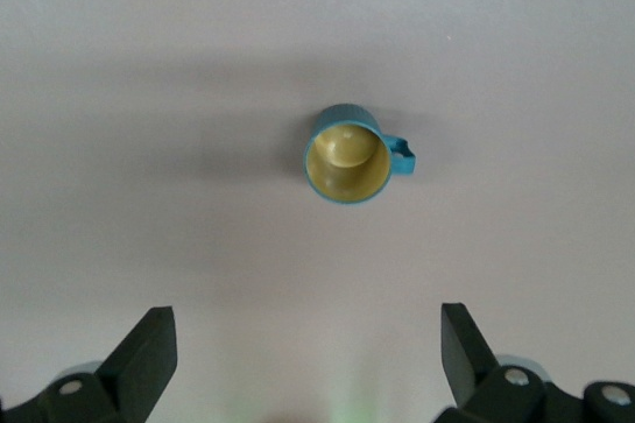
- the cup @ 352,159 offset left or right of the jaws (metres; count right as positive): 0.029
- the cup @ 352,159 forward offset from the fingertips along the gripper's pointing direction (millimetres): 329
